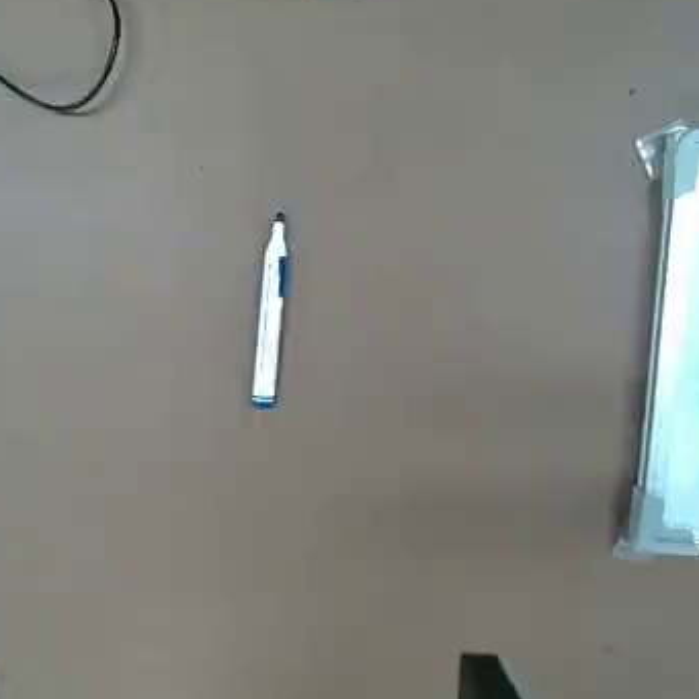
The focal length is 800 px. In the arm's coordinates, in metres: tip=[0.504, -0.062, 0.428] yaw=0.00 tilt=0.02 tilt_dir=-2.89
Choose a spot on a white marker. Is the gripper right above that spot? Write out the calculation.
White marker: pixel (275, 253)
Going straight down, the gripper lands at: (282, 399)
Error right in the image: about -0.005 m
Error up in the image: about 0.104 m
Image right, in the arm's axes = (cos(yaw), sin(yaw)) = (cos(0.00), sin(0.00)) = (1.000, 0.000)
Image up, in the arm's axes = (-sin(yaw), cos(yaw)) = (0.000, 1.000)
Move = error right * image right + error up * image up = -0.005 * (1.000, 0.000) + 0.104 * (0.000, 1.000) = (-0.005, 0.104) m
New position = tip + move = (0.504, -0.062) + (-0.005, 0.104) = (0.499, 0.042) m
Length of the move = sqrt((-0.005)^2 + 0.104^2) = 0.104 m
Lined up (within 0.02 m)? 0.104 >= 0.02, so no
